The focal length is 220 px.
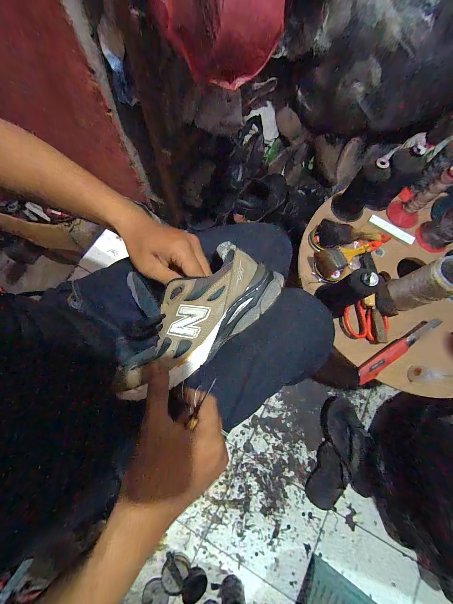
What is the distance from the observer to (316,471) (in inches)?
26.48

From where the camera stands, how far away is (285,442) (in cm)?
69.8

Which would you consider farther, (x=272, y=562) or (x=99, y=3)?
(x=272, y=562)

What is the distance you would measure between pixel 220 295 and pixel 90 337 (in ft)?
0.67

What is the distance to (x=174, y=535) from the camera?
0.62m

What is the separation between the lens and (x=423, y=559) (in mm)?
607

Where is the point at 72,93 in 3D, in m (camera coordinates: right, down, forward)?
(-0.376, -0.510, 0.537)

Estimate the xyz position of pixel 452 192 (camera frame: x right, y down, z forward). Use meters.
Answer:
(0.485, -0.235, 0.471)

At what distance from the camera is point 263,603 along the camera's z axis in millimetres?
581

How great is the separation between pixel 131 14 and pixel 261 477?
3.530 ft

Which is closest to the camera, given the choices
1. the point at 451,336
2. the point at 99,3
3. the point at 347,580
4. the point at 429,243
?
the point at 99,3

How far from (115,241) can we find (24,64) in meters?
0.47

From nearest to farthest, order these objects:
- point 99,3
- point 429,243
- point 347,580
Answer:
1. point 99,3
2. point 429,243
3. point 347,580

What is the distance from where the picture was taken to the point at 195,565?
0.59 metres

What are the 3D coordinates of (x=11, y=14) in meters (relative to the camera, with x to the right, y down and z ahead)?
(-0.396, -0.530, 0.405)

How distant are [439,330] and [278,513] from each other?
25.88 inches

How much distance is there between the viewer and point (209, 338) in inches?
10.34

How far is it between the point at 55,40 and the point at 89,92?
0.279 ft

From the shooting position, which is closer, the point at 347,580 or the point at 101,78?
the point at 101,78

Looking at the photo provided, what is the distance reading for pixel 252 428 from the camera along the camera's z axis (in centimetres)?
70.3

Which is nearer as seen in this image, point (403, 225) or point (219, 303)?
point (219, 303)

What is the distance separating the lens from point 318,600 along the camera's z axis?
582mm

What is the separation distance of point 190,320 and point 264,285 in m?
0.10
